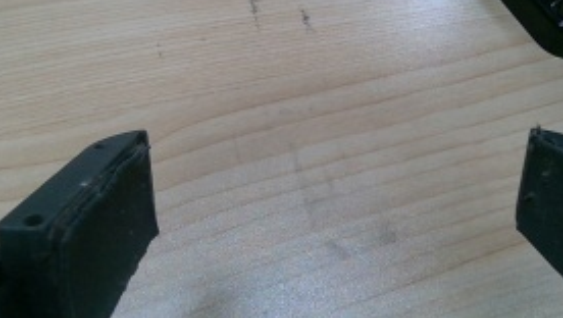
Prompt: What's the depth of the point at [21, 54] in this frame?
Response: Depth: 7.1 in.

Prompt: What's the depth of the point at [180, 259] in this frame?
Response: Depth: 5.2 in.

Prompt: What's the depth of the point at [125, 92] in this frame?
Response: Depth: 6.6 in.

